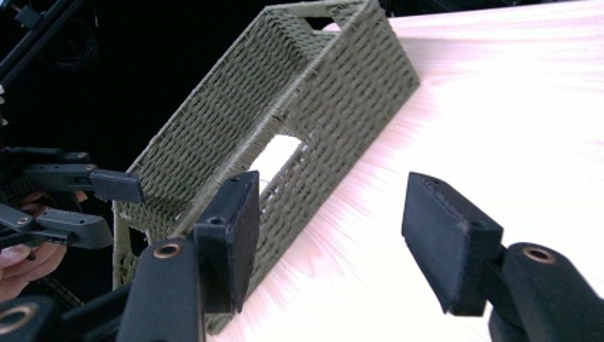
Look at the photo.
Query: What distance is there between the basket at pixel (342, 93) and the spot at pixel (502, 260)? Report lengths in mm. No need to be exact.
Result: 264
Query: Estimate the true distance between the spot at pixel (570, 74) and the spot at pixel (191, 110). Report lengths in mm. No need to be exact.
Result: 457
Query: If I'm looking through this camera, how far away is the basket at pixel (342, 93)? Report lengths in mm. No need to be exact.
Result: 314
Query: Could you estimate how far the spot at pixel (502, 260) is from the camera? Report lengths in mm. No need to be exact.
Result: 70
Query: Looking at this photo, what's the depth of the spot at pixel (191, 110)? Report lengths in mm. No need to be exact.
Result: 483
